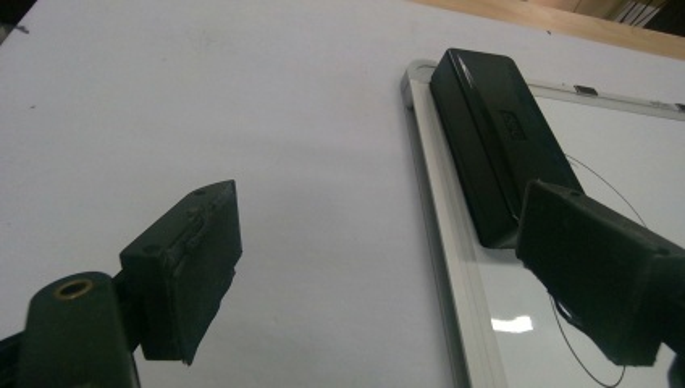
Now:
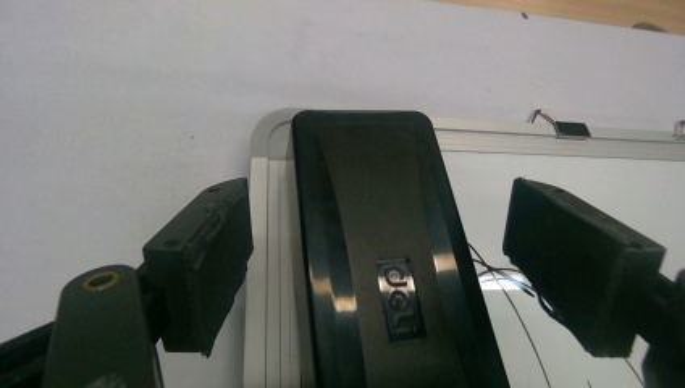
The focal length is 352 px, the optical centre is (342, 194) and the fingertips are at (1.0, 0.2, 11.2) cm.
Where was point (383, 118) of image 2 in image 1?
[491, 58]
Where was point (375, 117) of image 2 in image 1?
[487, 56]
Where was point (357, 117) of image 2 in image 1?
[477, 55]
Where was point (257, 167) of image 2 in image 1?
[413, 84]
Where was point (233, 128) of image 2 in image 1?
[387, 70]
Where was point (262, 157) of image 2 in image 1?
[415, 80]
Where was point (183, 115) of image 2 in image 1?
[358, 61]
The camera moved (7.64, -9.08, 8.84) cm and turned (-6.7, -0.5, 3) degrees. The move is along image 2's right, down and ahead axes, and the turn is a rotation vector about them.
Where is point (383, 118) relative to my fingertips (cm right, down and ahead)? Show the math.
Same point in image 1: (491, 58)
Lens distortion: small
Corrected for the turn = (491, 58) rotated by (6.7, 0.5, -3) degrees = (494, -1)
Shift in y = -1 − 118 = -119 px
Pixels from centre = -1 − 194 = -195 px
Depth = (focal length × move down − pixels from centre × move ahead) ÷ shift = (352 × (-9.08) − (-195) × 8.84) ÷ (-119) = (-3196.16 − (-1723.8)) ÷ (-119) = -1472.36 ÷ (-119) = 12.4 cm
Right of the camera = (x − centre x) × depth ÷ focal length = (383 − 342) × 12.4 ÷ 352 = 1.4 cm
Down from the camera = (y − centre y) × depth ÷ focal length = (118 − 194) × 12.4 ÷ 352 = -2.7 cm
Offset = (right, down, depth) − fingertips = (1.4, -2.7, 12.4) − (1.0, 0.2, 11.2) = (0.4, -2.9, 1.2) cm
Would closing now pinch that exact spot? no
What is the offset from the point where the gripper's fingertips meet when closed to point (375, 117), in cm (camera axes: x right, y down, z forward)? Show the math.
Same point in image 1: (487, 56)
Lens distortion: small
Corrected for the turn = (487, 56) rotated by (6.7, 0.5, -3) degrees = (490, -3)
Shift in y = -3 − 117 = -120 px
Pixels from centre = -3 − 194 = -197 px
Depth = (focal length × move down − pixels from centre × move ahead) ÷ shift = (352 × (-9.08) − (-197) × 8.84) ÷ (-120) = (-3196.16 − (-1741.48)) ÷ (-120) = -1454.68 ÷ (-120) = 12.1 cm
Right of the camera = (x − centre x) × depth ÷ focal length = (375 − 342) × 12.1 ÷ 352 = 1.1 cm
Down from the camera = (y − centre y) × depth ÷ focal length = (117 − 194) × 12.1 ÷ 352 = -2.6 cm
Offset = (right, down, depth) − fingertips = (1.1, -2.6, 12.1) − (1.0, 0.2, 11.2) = (0.1, -2.8, 0.9) cm
Would closing now pinch that exact spot? no
